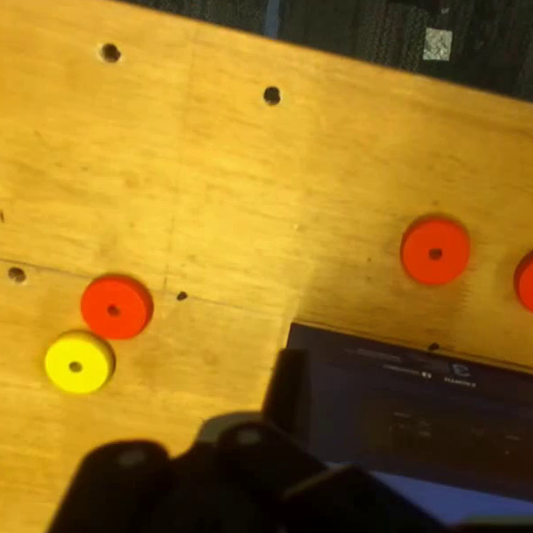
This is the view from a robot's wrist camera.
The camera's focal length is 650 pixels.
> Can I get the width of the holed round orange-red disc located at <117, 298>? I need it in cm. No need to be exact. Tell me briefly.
About 4 centimeters across.
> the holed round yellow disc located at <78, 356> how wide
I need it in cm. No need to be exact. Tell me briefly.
About 4 centimeters.
